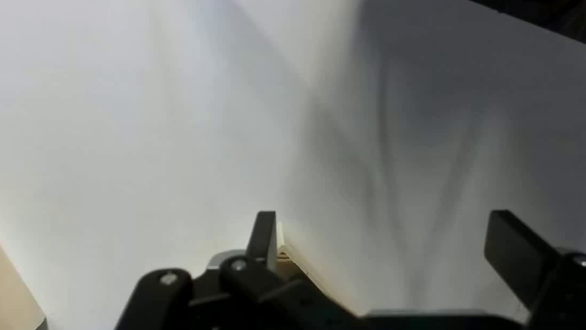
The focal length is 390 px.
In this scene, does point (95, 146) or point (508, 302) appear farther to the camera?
point (508, 302)

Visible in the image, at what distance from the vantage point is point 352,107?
34.6 centimetres

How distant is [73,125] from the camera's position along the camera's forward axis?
1.097 ft

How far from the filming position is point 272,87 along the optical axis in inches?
13.37

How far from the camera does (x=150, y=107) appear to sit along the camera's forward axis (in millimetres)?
336

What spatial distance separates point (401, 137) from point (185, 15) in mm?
210

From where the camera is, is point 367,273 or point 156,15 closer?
point 156,15

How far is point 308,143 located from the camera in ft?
1.145

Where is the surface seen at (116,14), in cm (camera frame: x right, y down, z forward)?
(-14.0, -11.9, 32.4)

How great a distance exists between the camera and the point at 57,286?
35.4 centimetres

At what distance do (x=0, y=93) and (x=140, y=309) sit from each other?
31.6 cm

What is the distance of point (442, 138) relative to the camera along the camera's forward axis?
0.356 meters

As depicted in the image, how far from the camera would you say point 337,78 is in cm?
34.2

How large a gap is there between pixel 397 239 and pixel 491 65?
0.589 ft

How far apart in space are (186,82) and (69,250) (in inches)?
7.02

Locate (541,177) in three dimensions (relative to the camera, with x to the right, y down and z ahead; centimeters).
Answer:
(24.0, 1.2, 36.8)

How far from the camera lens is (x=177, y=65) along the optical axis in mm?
332

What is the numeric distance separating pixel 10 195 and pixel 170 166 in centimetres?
13.3

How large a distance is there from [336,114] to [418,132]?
0.078 metres

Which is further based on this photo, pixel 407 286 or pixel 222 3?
pixel 407 286

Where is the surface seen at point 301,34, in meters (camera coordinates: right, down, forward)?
(0.007, -0.109, 0.334)
